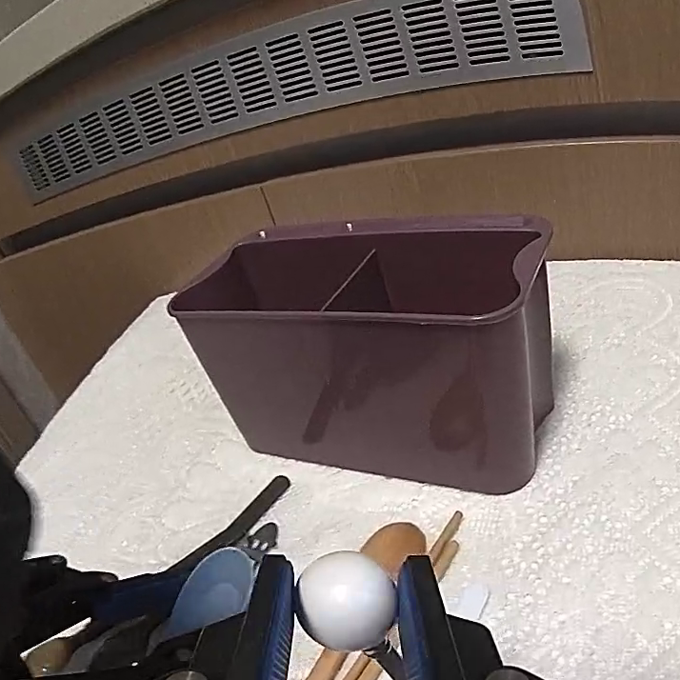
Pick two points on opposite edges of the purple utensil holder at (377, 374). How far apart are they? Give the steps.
True size ≈ 13.1 cm
Opposite edges: (359, 224), (363, 472)
Size in pixels = √((363 - 359)² + (472 - 224)²) = 248 px
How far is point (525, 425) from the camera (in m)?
0.250
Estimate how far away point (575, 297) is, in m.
0.378
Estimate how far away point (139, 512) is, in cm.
34.6
